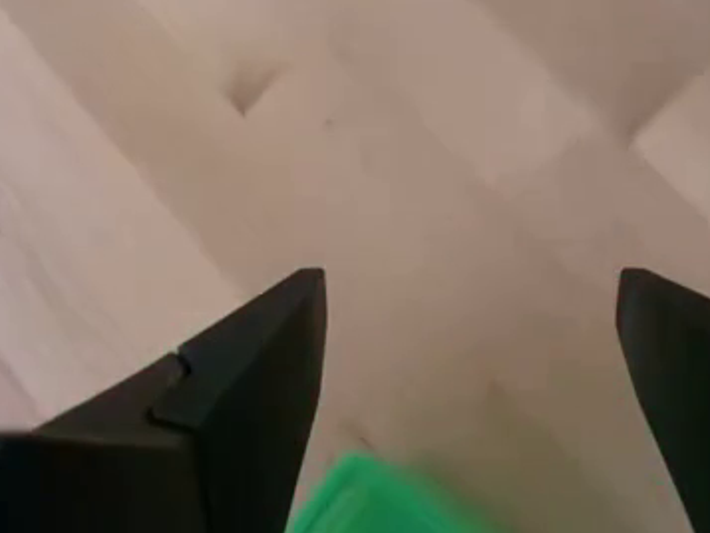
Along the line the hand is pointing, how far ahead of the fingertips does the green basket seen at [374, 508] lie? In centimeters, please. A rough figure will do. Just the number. 7
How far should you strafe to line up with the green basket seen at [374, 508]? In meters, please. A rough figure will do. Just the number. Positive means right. -0.03
